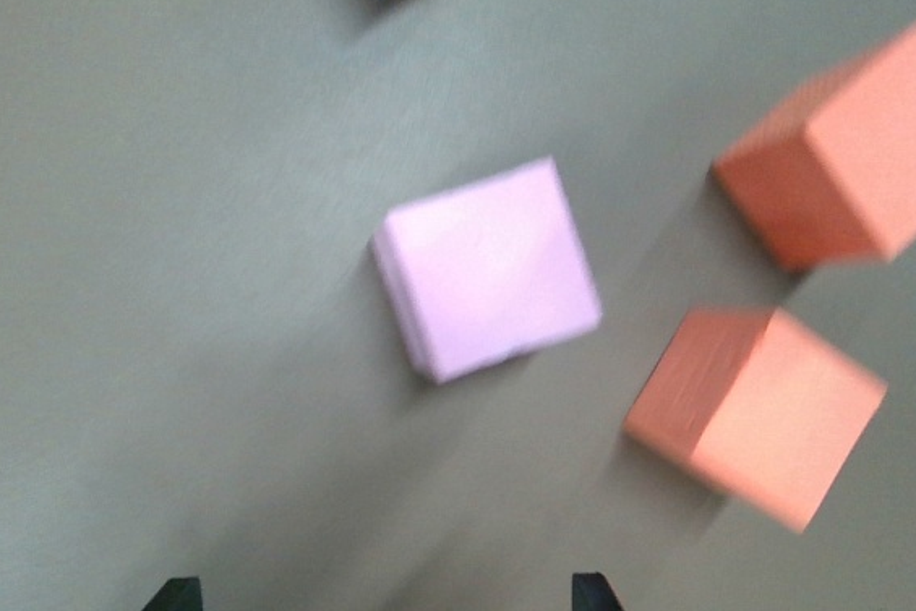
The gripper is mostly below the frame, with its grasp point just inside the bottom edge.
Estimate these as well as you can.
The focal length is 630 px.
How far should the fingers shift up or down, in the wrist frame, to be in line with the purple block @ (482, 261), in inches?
Up by 3 inches.
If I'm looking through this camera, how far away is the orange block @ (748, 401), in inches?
About 9 inches.
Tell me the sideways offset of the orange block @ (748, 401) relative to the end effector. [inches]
Right by 5 inches.
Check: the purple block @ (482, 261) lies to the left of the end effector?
No.
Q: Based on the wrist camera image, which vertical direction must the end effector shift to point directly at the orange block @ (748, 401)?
Up.
